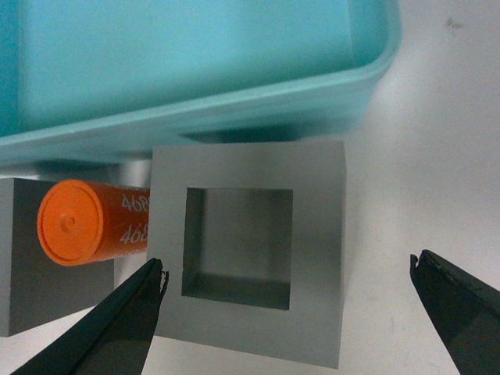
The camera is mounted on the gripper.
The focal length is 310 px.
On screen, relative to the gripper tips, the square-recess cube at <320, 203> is higher.
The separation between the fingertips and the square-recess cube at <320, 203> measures 39 millimetres.
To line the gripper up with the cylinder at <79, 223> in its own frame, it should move 99 millimetres left and 27 millimetres down.
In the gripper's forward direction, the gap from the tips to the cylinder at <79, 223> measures 58 millimetres.
